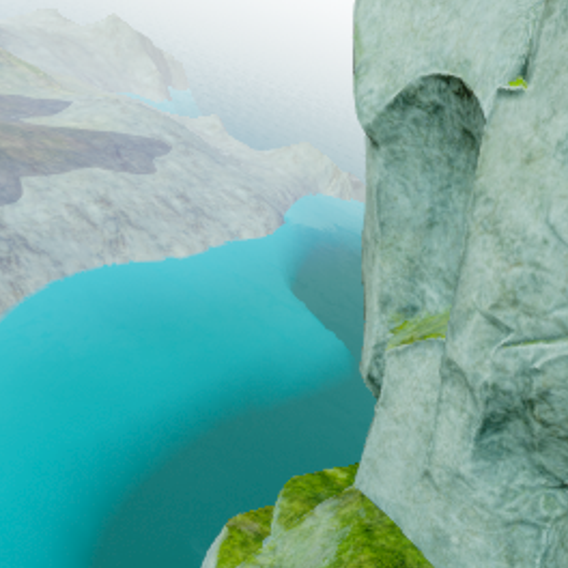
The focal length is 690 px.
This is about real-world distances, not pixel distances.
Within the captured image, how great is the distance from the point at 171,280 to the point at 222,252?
6.34 m

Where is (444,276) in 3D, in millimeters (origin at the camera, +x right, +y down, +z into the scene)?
(1194, -37, 5051)

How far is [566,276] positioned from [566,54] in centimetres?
101

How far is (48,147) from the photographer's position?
168ft

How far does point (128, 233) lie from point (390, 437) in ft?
143

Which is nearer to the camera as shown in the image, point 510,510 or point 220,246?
point 510,510

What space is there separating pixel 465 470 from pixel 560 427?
0.80 meters

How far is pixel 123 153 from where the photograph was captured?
5551 cm

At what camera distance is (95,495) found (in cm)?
3031

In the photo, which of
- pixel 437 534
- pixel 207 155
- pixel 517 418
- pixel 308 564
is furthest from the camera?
pixel 207 155

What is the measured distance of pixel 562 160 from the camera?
129 inches

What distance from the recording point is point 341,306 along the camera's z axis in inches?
2738

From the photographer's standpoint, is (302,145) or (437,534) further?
(302,145)

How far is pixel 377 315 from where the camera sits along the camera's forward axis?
5457mm

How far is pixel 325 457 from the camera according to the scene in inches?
1765

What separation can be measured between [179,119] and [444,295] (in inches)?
3023

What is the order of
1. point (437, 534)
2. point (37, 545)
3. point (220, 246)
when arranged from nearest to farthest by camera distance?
point (437, 534)
point (37, 545)
point (220, 246)

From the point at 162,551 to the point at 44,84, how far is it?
48162 millimetres

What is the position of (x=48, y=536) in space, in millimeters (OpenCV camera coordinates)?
(-8843, 9725, 26403)

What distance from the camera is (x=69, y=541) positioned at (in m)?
27.5

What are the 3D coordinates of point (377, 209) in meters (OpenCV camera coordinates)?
(0.72, -0.52, 5.24)

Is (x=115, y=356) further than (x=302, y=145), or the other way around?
(x=302, y=145)

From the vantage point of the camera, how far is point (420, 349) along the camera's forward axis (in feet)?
15.6
